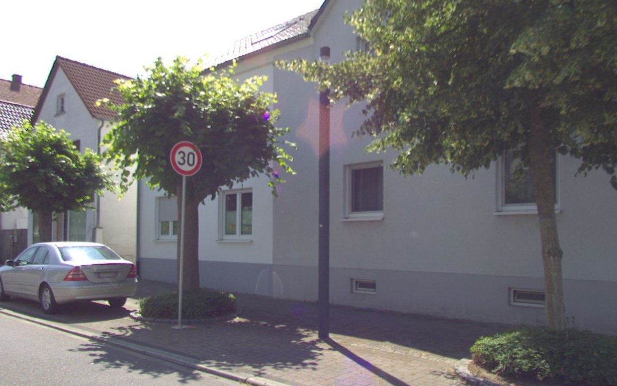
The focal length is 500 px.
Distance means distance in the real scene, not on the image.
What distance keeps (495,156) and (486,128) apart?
1185 millimetres

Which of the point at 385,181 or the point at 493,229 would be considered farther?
the point at 385,181

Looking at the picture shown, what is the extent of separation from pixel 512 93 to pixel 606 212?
15.8ft

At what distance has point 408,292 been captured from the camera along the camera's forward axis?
10.4m

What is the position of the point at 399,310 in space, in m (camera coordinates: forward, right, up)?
(10.43, 1.89, -2.39)

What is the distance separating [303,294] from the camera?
12.1 meters

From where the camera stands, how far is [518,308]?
9009 mm

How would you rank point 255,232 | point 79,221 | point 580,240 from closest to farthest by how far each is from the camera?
point 580,240 → point 255,232 → point 79,221

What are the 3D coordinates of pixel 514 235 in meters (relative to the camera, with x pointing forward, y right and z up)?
(9.17, 3.67, -0.76)

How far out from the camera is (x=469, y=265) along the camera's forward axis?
31.5ft

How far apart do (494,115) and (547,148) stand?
61.6 inches

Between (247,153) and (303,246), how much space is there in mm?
3715

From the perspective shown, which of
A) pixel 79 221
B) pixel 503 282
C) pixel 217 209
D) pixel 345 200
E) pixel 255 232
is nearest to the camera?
pixel 503 282

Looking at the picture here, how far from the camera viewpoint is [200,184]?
9.33m

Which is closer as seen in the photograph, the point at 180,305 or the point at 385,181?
the point at 180,305

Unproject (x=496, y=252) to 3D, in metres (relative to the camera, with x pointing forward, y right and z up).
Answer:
(9.32, 3.43, -1.08)

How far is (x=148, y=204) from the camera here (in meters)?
16.9

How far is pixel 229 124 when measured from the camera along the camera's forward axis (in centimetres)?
916

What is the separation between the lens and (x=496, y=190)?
30.9ft

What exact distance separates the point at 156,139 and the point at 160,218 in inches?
326

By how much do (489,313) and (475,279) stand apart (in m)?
0.64

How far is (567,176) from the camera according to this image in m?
8.72
